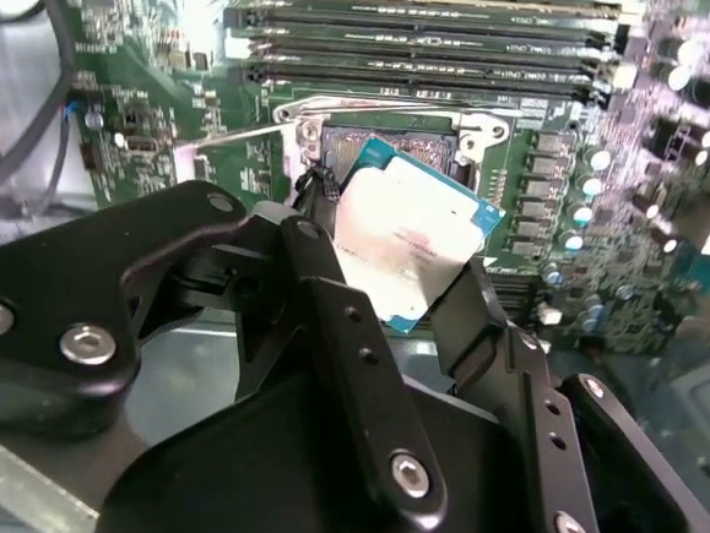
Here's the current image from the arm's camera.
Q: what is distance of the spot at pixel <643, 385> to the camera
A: 9.7 inches
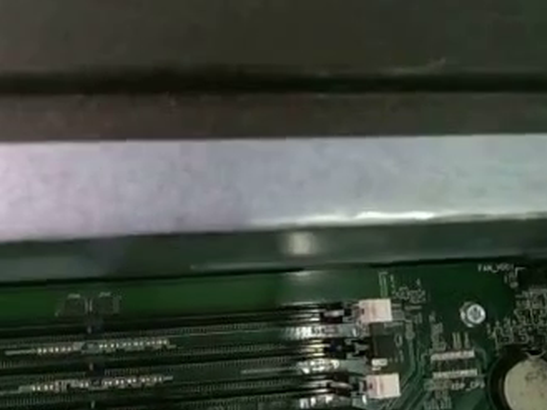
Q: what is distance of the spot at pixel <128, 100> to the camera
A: 1.8 inches
